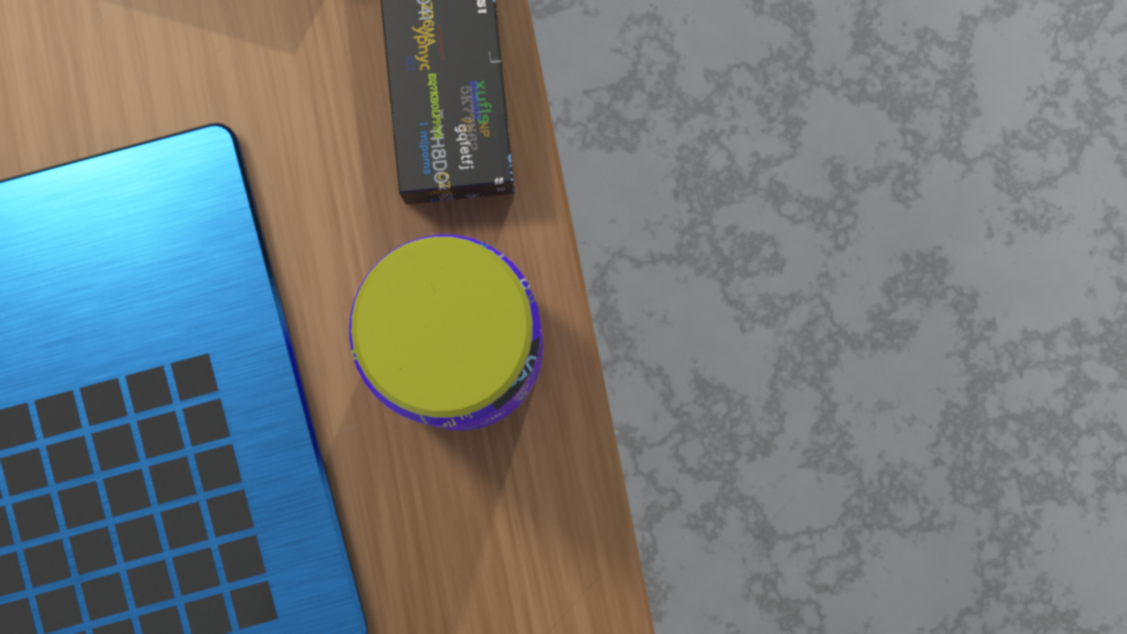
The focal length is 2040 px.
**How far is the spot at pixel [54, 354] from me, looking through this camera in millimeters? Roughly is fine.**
826

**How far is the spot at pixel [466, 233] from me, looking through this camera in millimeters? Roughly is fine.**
842

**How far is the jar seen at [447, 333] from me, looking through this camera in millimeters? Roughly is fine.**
703

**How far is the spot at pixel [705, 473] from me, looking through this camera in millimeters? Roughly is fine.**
1650

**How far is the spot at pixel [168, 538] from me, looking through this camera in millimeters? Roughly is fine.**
820

